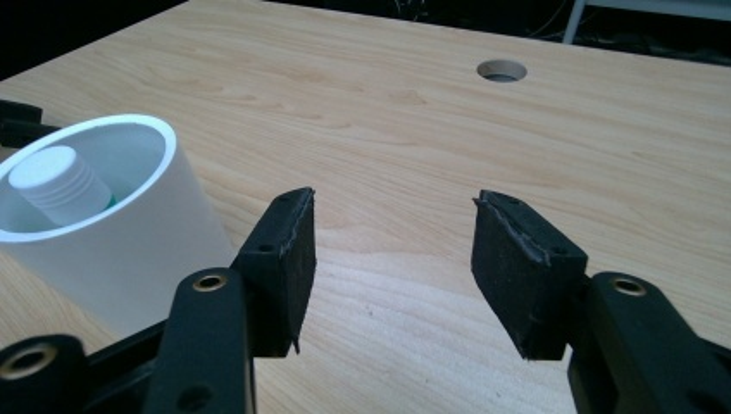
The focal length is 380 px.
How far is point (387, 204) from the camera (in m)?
0.268
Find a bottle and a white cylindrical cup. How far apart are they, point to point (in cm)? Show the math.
Bottle: pixel (54, 178), depth ≈ 14.9 cm
White cylindrical cup: pixel (114, 259), depth ≈ 15.6 cm
Difference across the image ≈ 3.8 cm
Depth difference = 15.6 - 14.9 = 0.7 cm
Total distance = √(difference across the image² + depth difference²) = √(3.8² + 0.7²) = 3.9 cm
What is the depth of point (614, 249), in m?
0.227
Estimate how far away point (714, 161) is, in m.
0.271
